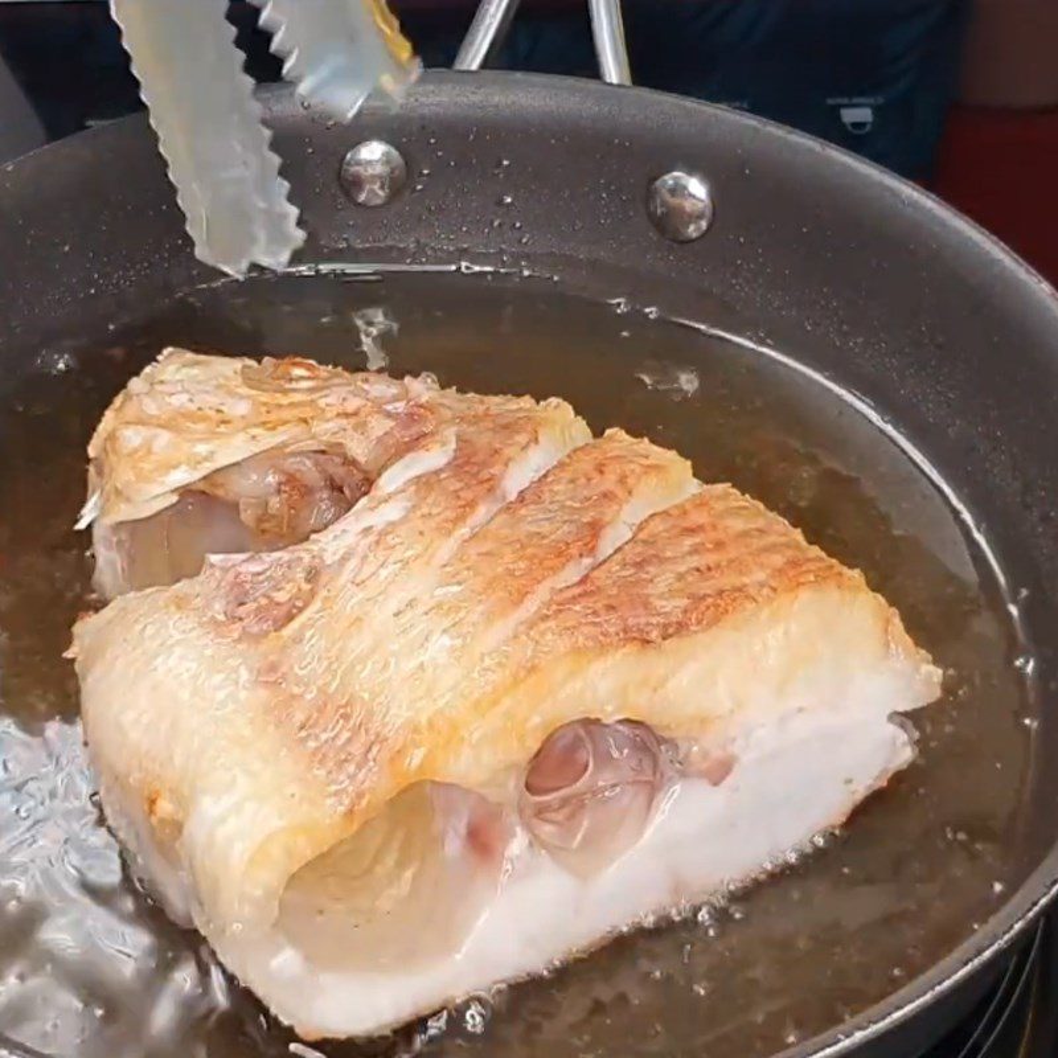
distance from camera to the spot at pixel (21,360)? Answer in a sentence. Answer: I'd say 49.6 cm.
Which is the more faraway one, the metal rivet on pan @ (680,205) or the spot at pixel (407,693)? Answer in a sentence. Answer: That would be the metal rivet on pan @ (680,205).
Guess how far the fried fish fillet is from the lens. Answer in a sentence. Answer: It's roughly 37.3 cm from the lens.
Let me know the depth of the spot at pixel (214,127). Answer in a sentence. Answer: The spot at pixel (214,127) sits about 44.1 cm away.
